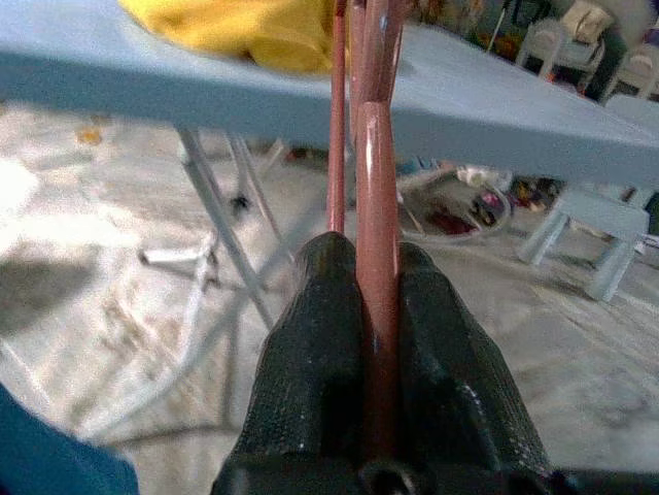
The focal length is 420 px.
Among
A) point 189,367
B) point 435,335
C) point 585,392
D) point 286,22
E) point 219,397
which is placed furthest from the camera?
point 585,392

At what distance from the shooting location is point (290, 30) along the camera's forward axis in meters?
0.305

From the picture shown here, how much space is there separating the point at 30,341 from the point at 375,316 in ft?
3.563

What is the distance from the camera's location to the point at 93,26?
31.8 cm

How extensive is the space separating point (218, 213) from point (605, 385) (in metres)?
1.110

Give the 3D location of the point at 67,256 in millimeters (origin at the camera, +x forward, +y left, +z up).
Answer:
(1135, 709, -32)

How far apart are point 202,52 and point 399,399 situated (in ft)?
1.058

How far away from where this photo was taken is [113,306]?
1.031 m

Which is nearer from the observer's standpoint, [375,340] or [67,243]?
[375,340]

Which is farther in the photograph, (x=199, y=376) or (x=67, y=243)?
(x=67, y=243)

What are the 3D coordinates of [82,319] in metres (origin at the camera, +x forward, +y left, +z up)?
(0.984, 0.578, -0.176)

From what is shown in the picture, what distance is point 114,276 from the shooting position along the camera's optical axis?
1.110 meters

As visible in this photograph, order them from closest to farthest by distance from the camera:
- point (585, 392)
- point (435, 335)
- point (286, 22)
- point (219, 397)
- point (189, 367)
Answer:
point (435, 335) < point (286, 22) < point (189, 367) < point (219, 397) < point (585, 392)

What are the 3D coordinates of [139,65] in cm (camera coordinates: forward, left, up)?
(27.3, 12.4, 11.7)

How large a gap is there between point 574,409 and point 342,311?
3.946ft

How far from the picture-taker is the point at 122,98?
0.282 m

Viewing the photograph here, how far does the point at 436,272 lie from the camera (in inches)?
2.87

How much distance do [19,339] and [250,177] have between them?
0.613 meters

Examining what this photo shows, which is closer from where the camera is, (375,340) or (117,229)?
(375,340)

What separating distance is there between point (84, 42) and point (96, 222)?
1.132 metres

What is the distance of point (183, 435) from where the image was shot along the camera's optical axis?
0.817m

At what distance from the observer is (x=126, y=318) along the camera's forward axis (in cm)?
101.0

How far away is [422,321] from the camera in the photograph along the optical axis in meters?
0.063
